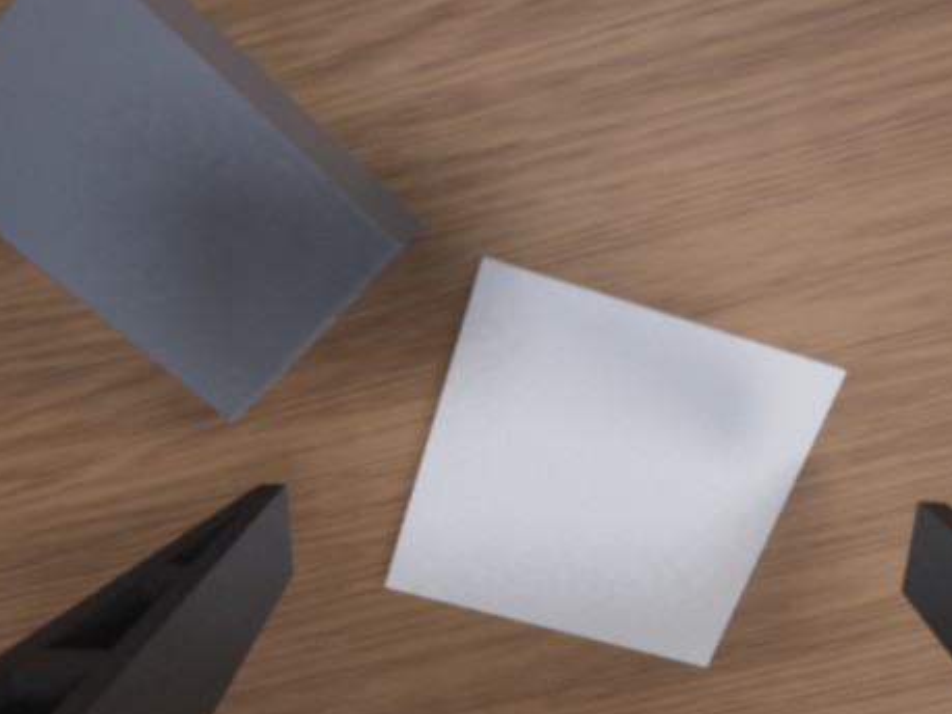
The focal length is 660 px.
- Need to align with the box at (x=158, y=175): what's my horizontal and vertical correction in m?
- Move the gripper 0.067 m left and 0.059 m up.
- how far left right up down to get on the point at (x=532, y=88)
(Unit: m)
- 0.012 m left and 0.073 m up, then it's aligned.
- Does the TCP fall short of the point at (x=924, y=420) after 0.08 m along its heading? True or false?
- false
